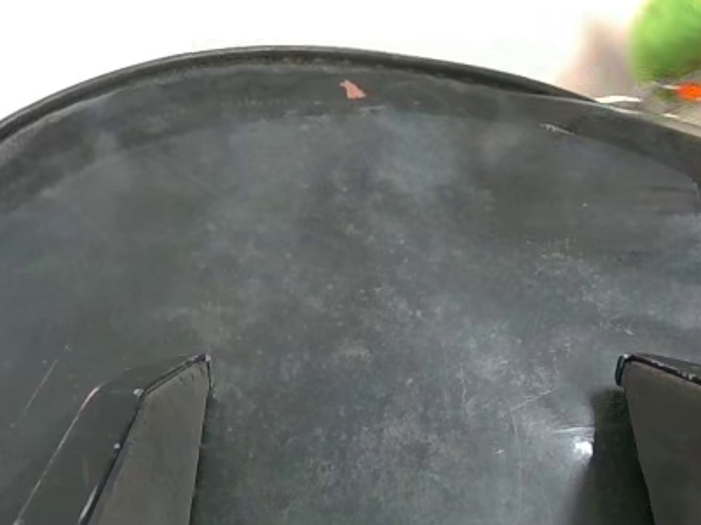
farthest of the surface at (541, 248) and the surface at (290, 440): surface at (541, 248)
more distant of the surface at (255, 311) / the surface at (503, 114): surface at (503, 114)
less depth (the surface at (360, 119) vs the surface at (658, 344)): surface at (658, 344)
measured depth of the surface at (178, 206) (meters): 0.129
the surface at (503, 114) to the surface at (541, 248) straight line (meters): 0.035
